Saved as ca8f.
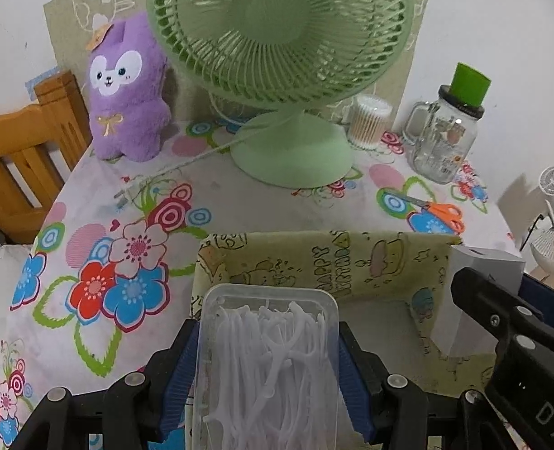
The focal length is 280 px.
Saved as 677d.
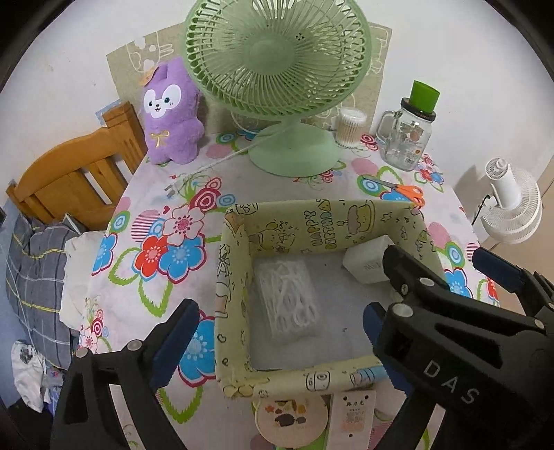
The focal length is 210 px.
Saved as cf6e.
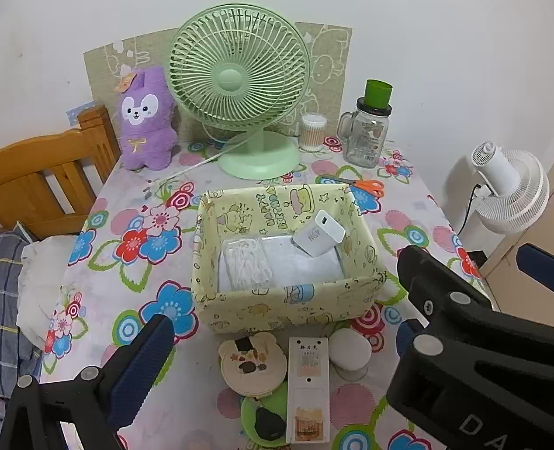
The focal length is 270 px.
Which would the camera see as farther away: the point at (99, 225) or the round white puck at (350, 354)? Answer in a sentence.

I think the point at (99, 225).

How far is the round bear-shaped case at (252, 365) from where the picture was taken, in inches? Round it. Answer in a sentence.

It's roughly 11 inches from the lens.

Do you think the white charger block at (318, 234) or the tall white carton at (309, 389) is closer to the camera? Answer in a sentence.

The tall white carton is closest.

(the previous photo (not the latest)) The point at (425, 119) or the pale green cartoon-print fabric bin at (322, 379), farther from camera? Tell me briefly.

Probably the point at (425, 119).

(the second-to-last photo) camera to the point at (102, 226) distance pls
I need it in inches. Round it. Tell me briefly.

Roughly 24 inches.

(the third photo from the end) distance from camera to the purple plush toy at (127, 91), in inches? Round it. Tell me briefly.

Roughly 12 inches.

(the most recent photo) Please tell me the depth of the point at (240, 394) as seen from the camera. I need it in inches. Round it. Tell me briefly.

Looks like 10 inches.

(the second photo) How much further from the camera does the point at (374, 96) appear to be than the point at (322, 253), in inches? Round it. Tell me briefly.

Around 4 inches, I think.

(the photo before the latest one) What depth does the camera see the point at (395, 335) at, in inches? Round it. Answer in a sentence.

The camera is 2 inches from the point at (395, 335).

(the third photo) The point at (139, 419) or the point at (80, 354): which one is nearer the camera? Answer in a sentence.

The closer one is the point at (139, 419).

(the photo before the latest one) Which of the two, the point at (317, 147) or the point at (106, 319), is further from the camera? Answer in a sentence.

The point at (317, 147), it's more distant.

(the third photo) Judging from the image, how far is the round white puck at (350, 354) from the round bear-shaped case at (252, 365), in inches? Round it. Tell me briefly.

4 inches or so.

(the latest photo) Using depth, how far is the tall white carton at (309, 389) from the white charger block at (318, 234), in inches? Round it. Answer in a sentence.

The distance is about 7 inches.

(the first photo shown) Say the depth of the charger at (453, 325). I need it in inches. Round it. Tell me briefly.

5 inches from the camera.

